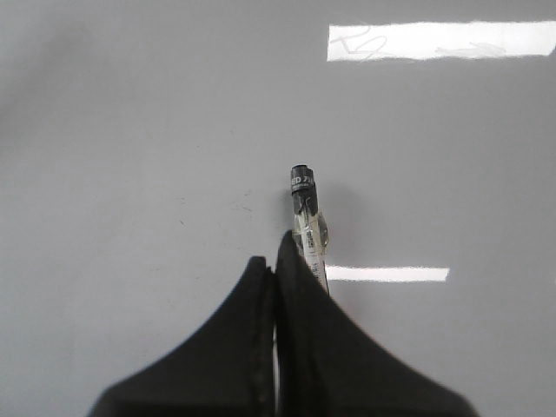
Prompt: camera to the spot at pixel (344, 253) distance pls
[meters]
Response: 0.366 meters.

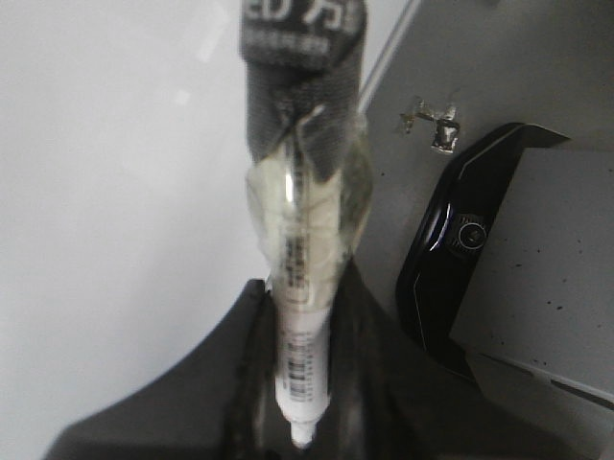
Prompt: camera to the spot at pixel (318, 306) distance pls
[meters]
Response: 0.108 meters.

